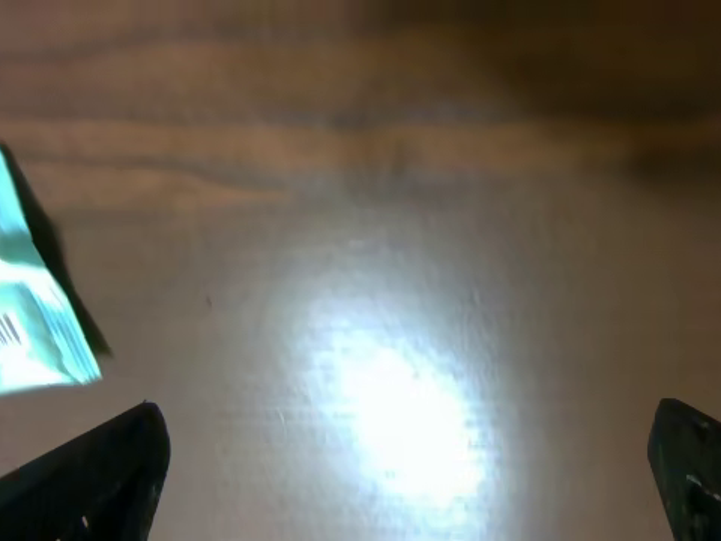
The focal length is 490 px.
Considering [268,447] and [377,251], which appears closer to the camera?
[377,251]

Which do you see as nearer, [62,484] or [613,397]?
[62,484]

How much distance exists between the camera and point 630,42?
0.129 metres

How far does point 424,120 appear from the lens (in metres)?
0.147

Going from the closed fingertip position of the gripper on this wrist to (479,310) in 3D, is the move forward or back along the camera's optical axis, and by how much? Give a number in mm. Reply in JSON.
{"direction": "forward", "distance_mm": 67}

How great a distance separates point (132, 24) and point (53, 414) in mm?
156

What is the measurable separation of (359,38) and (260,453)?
0.155m

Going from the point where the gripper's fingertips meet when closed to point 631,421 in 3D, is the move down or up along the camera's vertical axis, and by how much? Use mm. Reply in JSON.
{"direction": "down", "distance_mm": 18}

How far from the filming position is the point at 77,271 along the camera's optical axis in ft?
0.614

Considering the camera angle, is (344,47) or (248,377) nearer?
(344,47)

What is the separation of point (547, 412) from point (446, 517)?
6.1 cm

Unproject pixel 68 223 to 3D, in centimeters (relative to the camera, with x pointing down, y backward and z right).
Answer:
(-1.7, -18.2, -10.4)

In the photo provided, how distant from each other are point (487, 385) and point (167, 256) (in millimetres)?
122

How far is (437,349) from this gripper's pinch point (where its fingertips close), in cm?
7.7

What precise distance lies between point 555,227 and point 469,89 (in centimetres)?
5.0

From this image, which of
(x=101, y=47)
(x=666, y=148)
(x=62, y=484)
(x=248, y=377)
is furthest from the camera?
(x=248, y=377)

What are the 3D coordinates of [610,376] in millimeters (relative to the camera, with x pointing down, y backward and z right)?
(36, -159, 85)

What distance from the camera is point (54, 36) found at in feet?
0.533

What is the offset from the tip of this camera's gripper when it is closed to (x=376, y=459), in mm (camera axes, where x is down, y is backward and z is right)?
(38, -92, -1)

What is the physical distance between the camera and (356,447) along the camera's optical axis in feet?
0.613

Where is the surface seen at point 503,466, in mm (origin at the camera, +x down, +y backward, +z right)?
(73, -177, 54)

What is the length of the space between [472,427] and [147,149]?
0.486 feet

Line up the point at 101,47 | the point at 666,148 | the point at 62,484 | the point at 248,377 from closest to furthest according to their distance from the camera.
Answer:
the point at 62,484
the point at 666,148
the point at 101,47
the point at 248,377

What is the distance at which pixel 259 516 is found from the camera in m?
0.207

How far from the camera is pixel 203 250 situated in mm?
175

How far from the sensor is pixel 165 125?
0.537 feet

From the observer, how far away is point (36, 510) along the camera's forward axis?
67 mm
